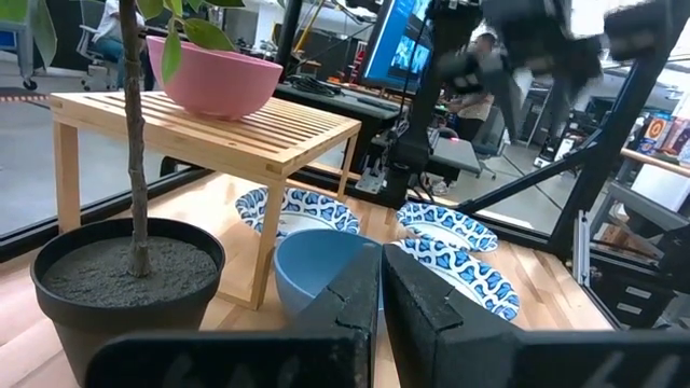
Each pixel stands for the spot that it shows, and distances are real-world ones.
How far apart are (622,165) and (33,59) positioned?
601.2 cm

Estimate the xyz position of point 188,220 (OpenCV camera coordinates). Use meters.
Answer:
(-0.232, 0.033, 0.505)

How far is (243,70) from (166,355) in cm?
37.3

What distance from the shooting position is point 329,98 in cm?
113.0

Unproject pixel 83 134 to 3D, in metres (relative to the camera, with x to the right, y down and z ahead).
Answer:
(-2.254, -0.540, 2.946)

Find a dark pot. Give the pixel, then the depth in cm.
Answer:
(123, 281), 24.6 cm

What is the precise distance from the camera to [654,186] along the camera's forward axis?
2654 millimetres

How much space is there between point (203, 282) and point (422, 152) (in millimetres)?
529

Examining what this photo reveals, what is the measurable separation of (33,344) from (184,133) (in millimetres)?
208

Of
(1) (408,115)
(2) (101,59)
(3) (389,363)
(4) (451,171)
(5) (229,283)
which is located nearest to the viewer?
(3) (389,363)

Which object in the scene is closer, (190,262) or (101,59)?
(190,262)

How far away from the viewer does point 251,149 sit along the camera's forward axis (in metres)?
0.327

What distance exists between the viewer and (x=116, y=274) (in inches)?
9.90

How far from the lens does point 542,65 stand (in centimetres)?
31.7

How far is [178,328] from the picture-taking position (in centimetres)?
23.4

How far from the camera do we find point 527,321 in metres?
0.472

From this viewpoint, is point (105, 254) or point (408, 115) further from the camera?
point (408, 115)

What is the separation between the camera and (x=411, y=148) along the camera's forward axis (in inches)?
27.50
